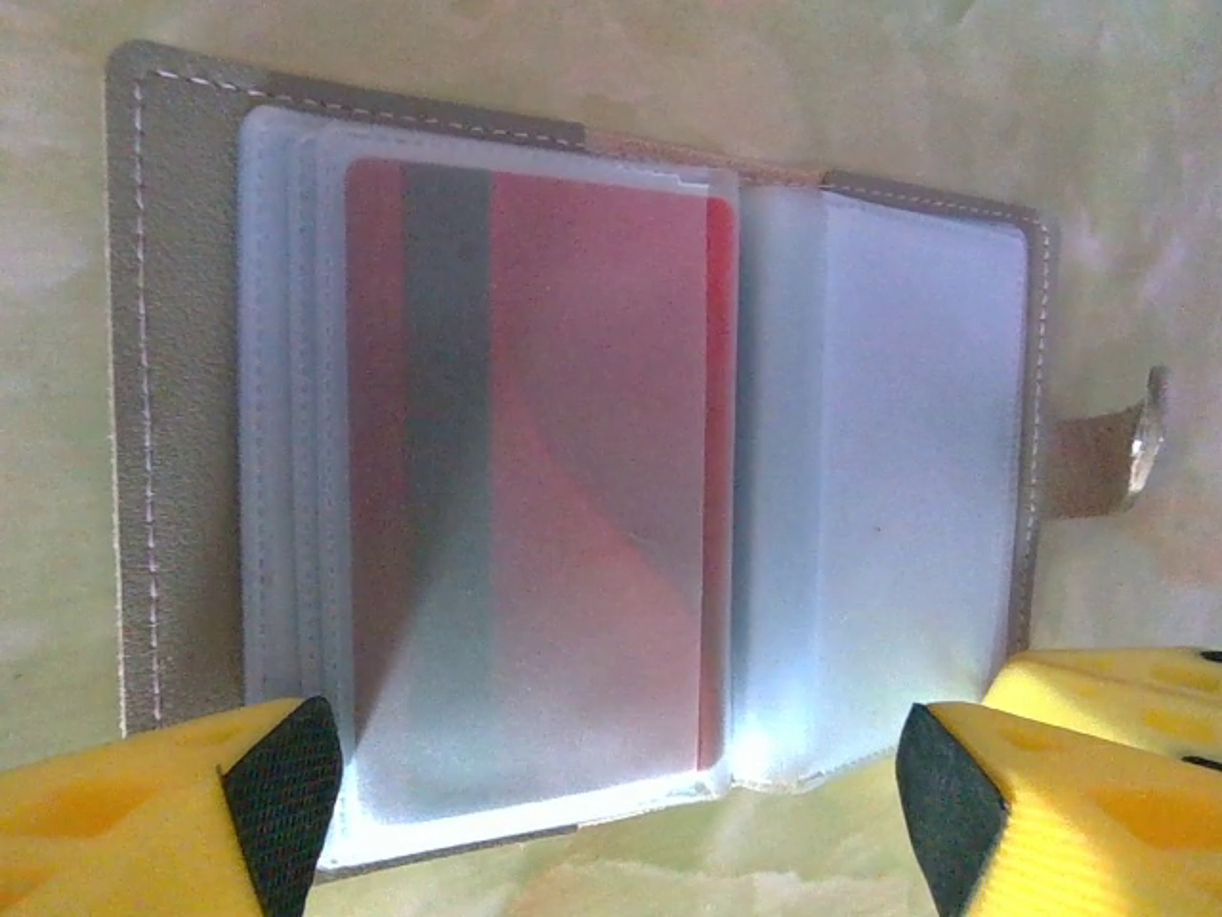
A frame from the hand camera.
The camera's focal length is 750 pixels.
Tell me how long the reddish credit card near (541, 323) is, end to end. Answer in centimetres. A rough figure will do. Answer in a sentence.
Measured along its longest side, the reddish credit card near (541, 323) is about 8 cm.
gripper aperture needed for the grey stitched folding card holder near (898, 440)? Answer in centimetres. A rough figure will do. Answer in a sentence.
To fit around the grey stitched folding card holder near (898, 440), the fingers should spread 10 cm.
Looking at the picture, what's the actual width of the reddish credit card near (541, 323)? Answer in centimetres. A rough figure will do. Answer in a sentence.
The width of the reddish credit card near (541, 323) is 5 cm.
How far do you reckon the grey stitched folding card holder near (898, 440) is from the reddish credit card near (541, 323)? Answer in centimetres. A rough figure will do. Answer in a sentence.
The grey stitched folding card holder near (898, 440) and the reddish credit card near (541, 323) sit about 7 cm from each other.
Give me the range from the camera to the grey stitched folding card holder near (898, 440). Answer in centimetres. A rough figure will do. Answer in a sentence.
From the viewpoint of this photo, the grey stitched folding card holder near (898, 440) is 13 cm away.
